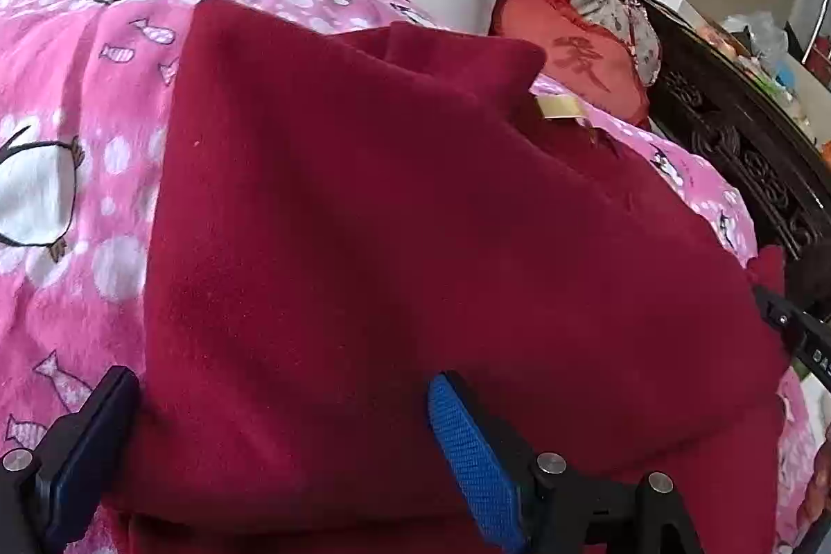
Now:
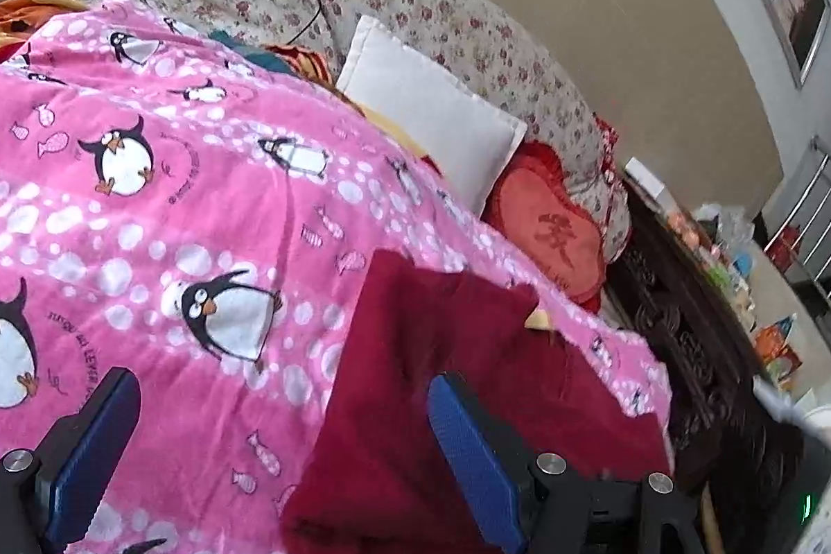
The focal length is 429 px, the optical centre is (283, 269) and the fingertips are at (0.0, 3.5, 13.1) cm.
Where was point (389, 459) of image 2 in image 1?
[274, 385]
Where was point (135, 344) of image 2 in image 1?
out of view
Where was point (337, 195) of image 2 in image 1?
[177, 3]
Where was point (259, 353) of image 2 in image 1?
[62, 234]
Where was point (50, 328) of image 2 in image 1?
out of view
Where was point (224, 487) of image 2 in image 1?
out of view
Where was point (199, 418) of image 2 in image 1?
out of view
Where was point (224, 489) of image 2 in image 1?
out of view
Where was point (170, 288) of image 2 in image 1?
out of view
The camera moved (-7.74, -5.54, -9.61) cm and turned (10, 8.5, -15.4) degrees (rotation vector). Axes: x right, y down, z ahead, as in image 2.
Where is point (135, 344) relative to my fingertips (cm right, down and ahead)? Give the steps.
In image 1: out of view, so can't triangulate
Estimated depth ~ 17.9 cm
Right of the camera ~ -6.5 cm
Down from the camera ~ 3.3 cm
From the fingertips = (right, down, depth) - fingertips = (-6.5, 3.3, 17.9) - (0.0, 3.5, 13.1) = (-6.5, -0.2, 4.8) cm
If I closed now, would that point be between the fingertips? no
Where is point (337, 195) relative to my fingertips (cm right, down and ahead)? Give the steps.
In image 1: (177, 3)
Lens distortion: noticeable, but triangulation still works here
Without the rotation = (177, 3) rotated by (-10, -8.5, 15.4) degrees = (183, 65)
Parallax in x = 183 - 337 = -154 px
Pixels from centre = 183 - 283 = -100 px
Depth = (focal length * move right - pixels from centre * move ahead) / parallax = (429 * (-7.74) - (-100) * (-9.61)) / (-154) = (-3320.46 - 961) / (-154) = -4281.46 / (-154) = 27.8 cm
Right of the camera = (x - centre x) * depth / focal length = (337 - 283) * 27.8 / 429 = 3.5 cm
Down from the camera = (y - centre y) * depth / focal length = (195 - 269) * 27.8 / 429 = -4.8 cm
From the fingertips = (right, down, depth) - fingertips = (3.5, -4.8, 27.8) - (0.0, 3.5, 13.1) = (3.5, -8.3, 14.7) cm
If I closed now, would that point be between the fingertips? no
